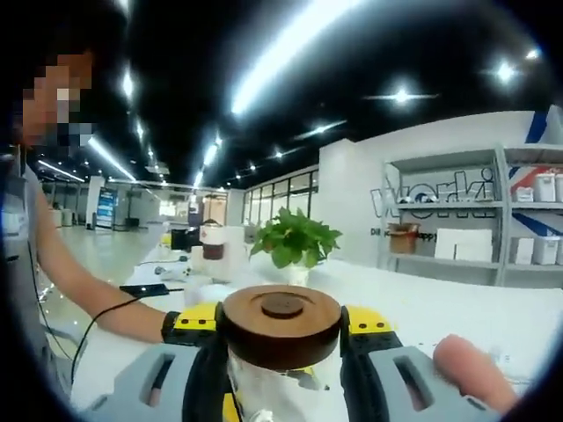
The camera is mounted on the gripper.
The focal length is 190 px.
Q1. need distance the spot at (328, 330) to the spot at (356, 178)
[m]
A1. About 3.24 m.

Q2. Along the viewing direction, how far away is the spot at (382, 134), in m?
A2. About 2.66 m.

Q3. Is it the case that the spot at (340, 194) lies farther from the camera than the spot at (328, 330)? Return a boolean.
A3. True

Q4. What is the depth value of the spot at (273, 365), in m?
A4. About 0.07 m.

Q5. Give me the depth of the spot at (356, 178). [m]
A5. About 3.02 m.

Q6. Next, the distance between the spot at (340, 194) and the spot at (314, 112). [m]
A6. About 1.48 m.

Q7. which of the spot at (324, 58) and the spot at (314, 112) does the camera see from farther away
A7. The spot at (314, 112).

